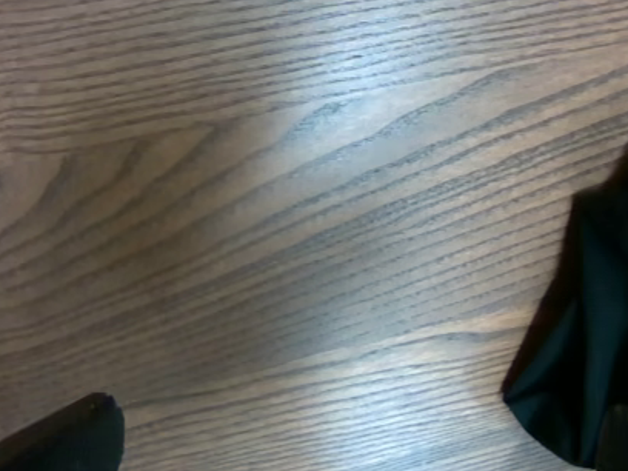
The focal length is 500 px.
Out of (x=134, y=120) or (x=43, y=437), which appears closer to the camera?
(x=43, y=437)

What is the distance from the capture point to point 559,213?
9.62 inches

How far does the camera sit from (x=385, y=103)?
227 mm

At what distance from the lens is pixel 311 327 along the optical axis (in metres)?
0.249

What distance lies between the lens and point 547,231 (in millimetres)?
246

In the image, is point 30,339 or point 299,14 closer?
point 299,14

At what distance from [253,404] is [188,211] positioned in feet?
0.336

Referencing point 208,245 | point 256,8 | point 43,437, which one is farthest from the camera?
point 208,245

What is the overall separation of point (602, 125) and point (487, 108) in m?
0.062

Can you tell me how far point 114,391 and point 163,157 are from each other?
0.116 meters

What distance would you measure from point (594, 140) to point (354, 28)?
130mm

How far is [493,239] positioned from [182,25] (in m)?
0.172

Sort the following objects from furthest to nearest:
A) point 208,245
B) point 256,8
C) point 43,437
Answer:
point 208,245, point 256,8, point 43,437

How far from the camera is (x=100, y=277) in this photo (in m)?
0.236

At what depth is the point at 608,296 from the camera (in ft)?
0.770

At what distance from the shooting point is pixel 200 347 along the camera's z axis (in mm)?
247

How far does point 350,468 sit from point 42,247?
0.619ft

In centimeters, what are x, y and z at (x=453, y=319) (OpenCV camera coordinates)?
(7.3, 4.4, 25.3)

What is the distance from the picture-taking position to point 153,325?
243 millimetres

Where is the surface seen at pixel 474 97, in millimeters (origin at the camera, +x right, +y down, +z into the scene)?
(75, -64, 229)

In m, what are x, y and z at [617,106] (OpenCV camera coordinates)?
(0.150, -0.064, 0.234)

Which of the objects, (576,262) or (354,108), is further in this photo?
(576,262)

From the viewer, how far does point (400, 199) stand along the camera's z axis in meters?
0.237
